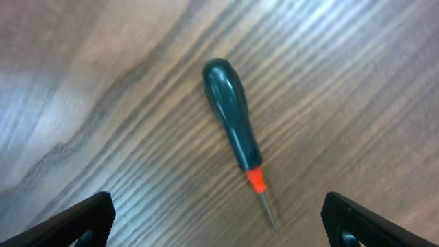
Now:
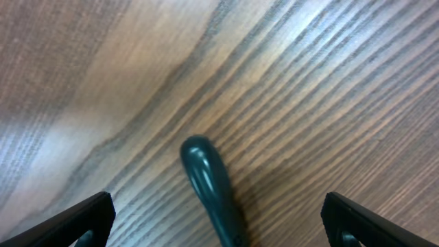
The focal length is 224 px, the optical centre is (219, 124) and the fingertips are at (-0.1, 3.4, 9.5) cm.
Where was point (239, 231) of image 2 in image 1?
[253, 146]
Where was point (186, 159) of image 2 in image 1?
[208, 79]
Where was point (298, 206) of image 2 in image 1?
[304, 128]
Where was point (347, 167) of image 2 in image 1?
[346, 90]
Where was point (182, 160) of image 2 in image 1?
[205, 81]
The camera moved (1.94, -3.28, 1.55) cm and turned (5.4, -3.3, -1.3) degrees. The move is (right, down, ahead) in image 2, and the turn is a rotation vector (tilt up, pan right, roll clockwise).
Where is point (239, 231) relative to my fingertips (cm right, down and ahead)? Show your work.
In image 1: (253, 146)
Lens distortion: small
With the camera's turn undone = (253, 146) rotated by (-5.4, 3.3, 1.3) degrees = (266, 169)
Parallax in y = 169 - 231 = -62 px
Pixels from centre = 169 - 124 = 45 px
Depth = (focal length · move down - pixels from centre · move ahead) / parallax = (224 · (-3.28) - 45 · 1.55) / (-62) = (-734.72 - 69.75) / (-62) = -804.47 / (-62) = 13.0 cm
Right of the camera = (x - centre x) · depth / focal length = (239 - 219) · 13.0 / 224 = 1.2 cm
Down from the camera = (y - centre y) · depth / focal length = (231 - 124) · 13.0 / 224 = 6.2 cm
Offset = (right, down, depth) - fingertips = (1.2, 6.2, 13.0) - (-0.1, 3.4, 9.5) = (1.3, 2.8, 3.5) cm
Between the fingers? no
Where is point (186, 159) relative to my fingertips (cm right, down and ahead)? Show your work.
In image 1: (208, 79)
Lens distortion: small
With the camera's turn undone = (208, 79) rotated by (-5.4, 3.3, 1.3) degrees = (222, 101)
Parallax in y = 101 - 159 = -58 px
Pixels from centre = 101 - 124 = -23 px
Depth = (focal length · move down - pixels from centre · move ahead) / parallax = (224 · (-3.28) - (-23) · 1.55) / (-58) = (-734.72 - (-35.65)) / (-58) = -699.07 / (-58) = 12.1 cm
Right of the camera = (x - centre x) · depth / focal length = (186 - 219) · 12.1 / 224 = -1.8 cm
Down from the camera = (y - centre y) · depth / focal length = (159 - 124) · 12.1 / 224 = 1.9 cm
Offset = (right, down, depth) - fingertips = (-1.8, 1.9, 12.1) - (-0.1, 3.4, 9.5) = (-1.7, -1.5, 2.6) cm
Between the fingers? no
